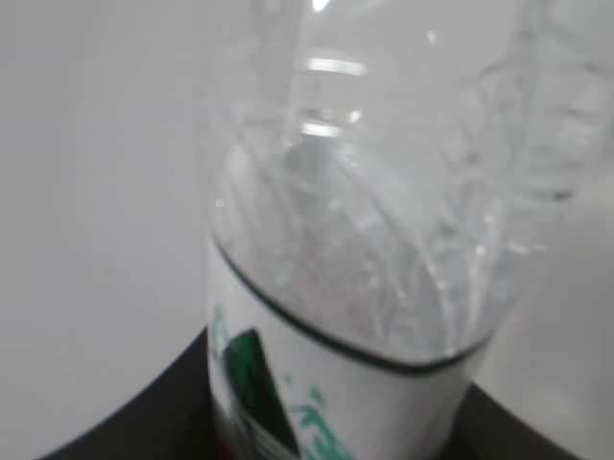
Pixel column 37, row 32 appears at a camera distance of 30.4 cm.
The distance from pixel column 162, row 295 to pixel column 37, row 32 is 18.7 cm.
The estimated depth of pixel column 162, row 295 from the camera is 28.9 cm.
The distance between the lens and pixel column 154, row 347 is 28.1 cm.
